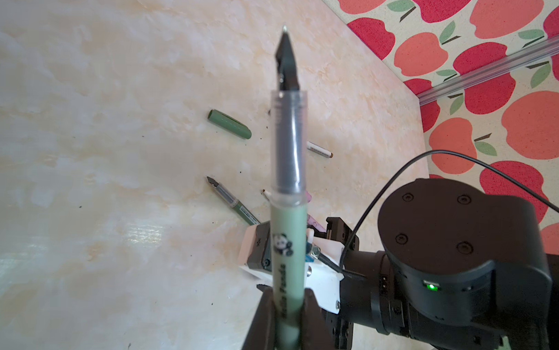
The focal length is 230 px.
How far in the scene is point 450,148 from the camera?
2.540 ft

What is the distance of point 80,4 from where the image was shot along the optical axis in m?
0.22

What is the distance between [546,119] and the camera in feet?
1.99

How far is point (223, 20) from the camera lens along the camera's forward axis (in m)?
0.32

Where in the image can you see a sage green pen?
[287, 186]

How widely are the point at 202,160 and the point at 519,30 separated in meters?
0.89

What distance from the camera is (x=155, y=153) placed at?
0.791 feet

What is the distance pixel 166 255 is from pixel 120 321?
0.06 m

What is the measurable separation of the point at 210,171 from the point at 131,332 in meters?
0.15

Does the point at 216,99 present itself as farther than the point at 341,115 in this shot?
No

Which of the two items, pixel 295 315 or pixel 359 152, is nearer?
pixel 295 315

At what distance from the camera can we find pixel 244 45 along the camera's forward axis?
0.34m

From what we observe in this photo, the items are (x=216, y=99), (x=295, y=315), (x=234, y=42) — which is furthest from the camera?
(x=234, y=42)

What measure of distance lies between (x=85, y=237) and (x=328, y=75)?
0.45m

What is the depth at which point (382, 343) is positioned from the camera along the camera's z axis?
0.43 metres

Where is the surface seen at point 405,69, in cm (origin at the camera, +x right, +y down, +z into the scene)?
(42.4, -33.3, 75.0)

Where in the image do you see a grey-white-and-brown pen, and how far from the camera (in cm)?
[318, 149], 39.6 cm

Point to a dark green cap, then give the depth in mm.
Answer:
[229, 124], 289 mm

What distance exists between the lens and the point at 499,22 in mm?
583

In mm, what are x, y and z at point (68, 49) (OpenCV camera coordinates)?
(-188, -105, 210)
